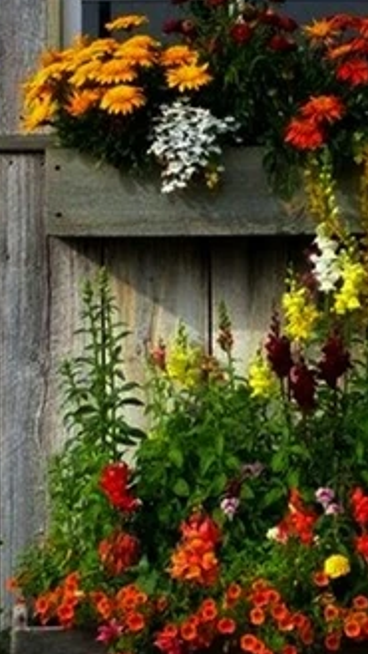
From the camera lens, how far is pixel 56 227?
489 centimetres

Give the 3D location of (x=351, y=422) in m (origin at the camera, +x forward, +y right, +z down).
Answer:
(4.48, 0.44, 0.25)

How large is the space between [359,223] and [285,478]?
82cm

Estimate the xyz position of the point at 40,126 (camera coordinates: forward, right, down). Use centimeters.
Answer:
(500, -43, -60)

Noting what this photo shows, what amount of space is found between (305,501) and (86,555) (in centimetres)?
58

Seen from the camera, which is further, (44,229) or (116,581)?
(44,229)

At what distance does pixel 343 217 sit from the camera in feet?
15.7

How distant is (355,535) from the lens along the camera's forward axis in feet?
14.0

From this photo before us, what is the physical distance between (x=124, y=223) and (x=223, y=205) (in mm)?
292

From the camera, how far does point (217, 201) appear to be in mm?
4851

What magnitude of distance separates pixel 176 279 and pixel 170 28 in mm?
766

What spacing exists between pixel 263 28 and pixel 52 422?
135cm

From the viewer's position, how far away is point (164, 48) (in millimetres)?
4995

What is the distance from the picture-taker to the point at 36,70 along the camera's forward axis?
5.12 meters

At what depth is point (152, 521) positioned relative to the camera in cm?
442

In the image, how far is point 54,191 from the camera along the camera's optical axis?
16.0ft

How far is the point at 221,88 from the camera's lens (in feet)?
15.8

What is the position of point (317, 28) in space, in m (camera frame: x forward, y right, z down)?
(4.83, 0.39, -0.86)

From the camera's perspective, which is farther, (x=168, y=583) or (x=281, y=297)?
(x=281, y=297)

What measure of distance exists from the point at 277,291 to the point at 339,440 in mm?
747
